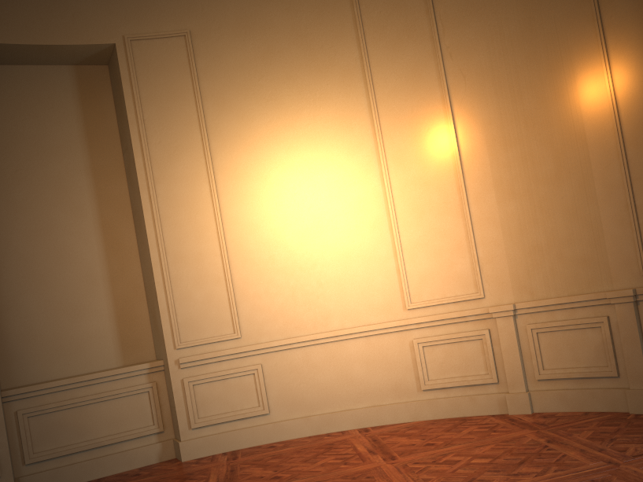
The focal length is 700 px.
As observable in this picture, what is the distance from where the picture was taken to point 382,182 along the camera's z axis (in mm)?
6115

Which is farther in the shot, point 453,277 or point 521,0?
point 453,277

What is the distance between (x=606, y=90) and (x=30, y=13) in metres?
4.74

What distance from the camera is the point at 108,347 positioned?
21.3 feet

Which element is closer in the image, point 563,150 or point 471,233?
point 563,150

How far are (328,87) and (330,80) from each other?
0.06 m

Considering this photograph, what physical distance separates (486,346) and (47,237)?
13.1 ft

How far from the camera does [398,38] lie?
19.9ft

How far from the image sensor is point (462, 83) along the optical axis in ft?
18.8

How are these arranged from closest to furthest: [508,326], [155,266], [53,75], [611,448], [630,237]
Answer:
[611,448], [630,237], [508,326], [155,266], [53,75]

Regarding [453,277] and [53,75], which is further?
[53,75]

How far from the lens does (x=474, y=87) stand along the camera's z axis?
567 centimetres

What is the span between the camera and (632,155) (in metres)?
4.70

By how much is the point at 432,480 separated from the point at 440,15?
3.76 m

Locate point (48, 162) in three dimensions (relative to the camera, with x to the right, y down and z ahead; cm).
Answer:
(-246, -70, 654)

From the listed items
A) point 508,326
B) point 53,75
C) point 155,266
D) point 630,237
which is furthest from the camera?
point 53,75

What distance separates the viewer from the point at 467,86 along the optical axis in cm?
570

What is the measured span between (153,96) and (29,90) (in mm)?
1144

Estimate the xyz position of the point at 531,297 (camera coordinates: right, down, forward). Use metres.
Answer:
(1.67, 0.45, 5.42)

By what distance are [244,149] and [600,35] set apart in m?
3.14

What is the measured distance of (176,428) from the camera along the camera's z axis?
20.4 feet

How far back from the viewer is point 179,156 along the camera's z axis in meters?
6.39

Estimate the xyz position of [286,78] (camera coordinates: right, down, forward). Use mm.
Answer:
(-313, -1465, 6405)
